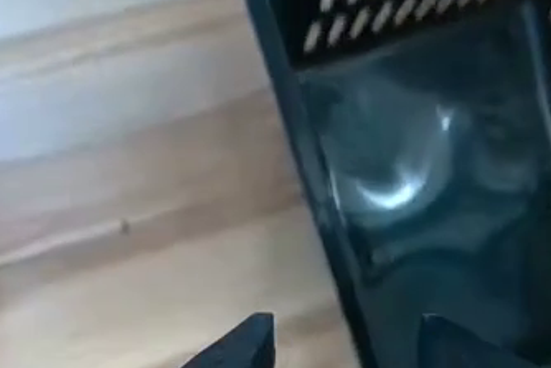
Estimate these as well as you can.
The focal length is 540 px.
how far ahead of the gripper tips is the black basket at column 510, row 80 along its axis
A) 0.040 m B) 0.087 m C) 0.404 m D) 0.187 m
B
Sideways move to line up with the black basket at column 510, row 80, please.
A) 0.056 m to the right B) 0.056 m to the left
A
